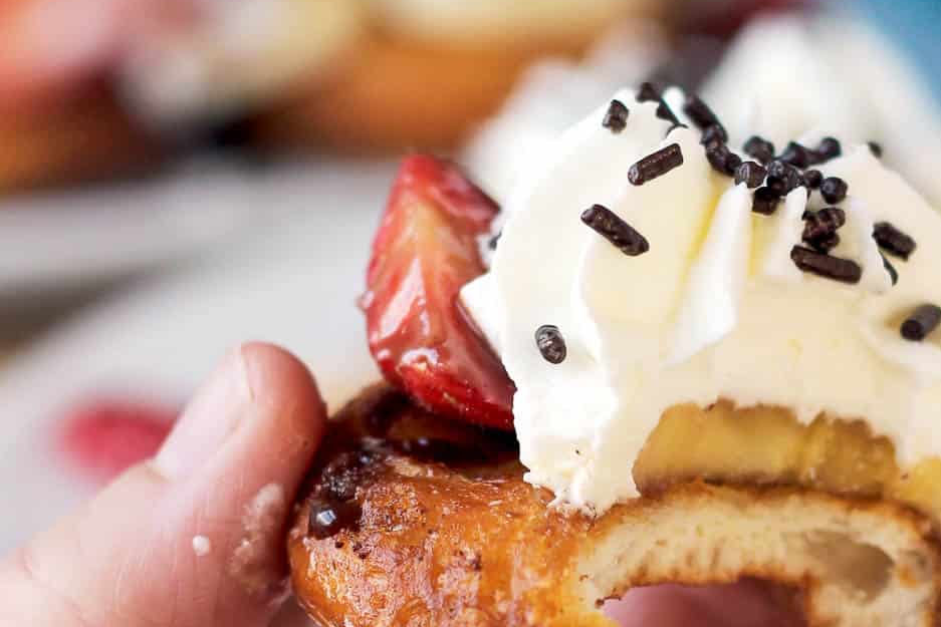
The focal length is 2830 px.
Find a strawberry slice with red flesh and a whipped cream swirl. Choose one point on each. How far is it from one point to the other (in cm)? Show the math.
Strawberry slice with red flesh: at (432, 294), depth ≈ 25.3 cm
Whipped cream swirl: at (750, 312), depth ≈ 24.9 cm
Offset in the image plane ≈ 2.8 cm
Depth offset = 25.3 - 24.9 = 0.4 cm
Distance = √(offset in the image plane² + depth offset²) = √(2.8² + 0.4²) = 2.8 cm
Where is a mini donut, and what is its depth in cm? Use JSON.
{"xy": [549, 571], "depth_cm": 24.2}
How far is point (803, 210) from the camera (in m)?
0.251
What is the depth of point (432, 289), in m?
0.253
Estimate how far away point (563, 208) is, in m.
0.252
